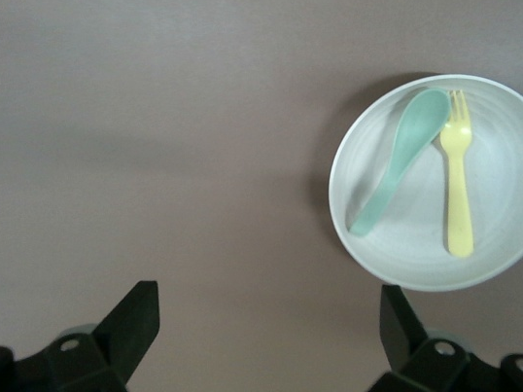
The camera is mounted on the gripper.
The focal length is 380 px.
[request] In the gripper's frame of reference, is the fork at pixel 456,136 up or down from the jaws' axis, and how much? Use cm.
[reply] The gripper's vertical error to the fork at pixel 456,136, expressed in its own frame, is 7.0 centimetres up.
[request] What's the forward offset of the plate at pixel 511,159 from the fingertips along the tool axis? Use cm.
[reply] Along the gripper's pointing direction, the plate at pixel 511,159 lies ahead of the fingertips by 18.4 centimetres.
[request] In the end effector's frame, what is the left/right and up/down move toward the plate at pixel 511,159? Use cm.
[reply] The alignment correction needed for the plate at pixel 511,159 in the gripper's frame is 21.0 centimetres to the right and 5.0 centimetres up.
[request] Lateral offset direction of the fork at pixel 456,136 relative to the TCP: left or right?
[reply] In the photo, the fork at pixel 456,136 is found to the right of the gripper.
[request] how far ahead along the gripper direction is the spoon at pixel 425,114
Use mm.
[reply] Measured along the approach axis, the fingertips are short of the spoon at pixel 425,114 by 165 millimetres.
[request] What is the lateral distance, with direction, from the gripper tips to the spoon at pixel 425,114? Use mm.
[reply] The TCP must translate sideways to align with the spoon at pixel 425,114, by 122 millimetres to the right.
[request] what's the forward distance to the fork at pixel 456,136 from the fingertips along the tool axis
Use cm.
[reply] The axial distance from the jaws to the fork at pixel 456,136 is 17.0 centimetres.
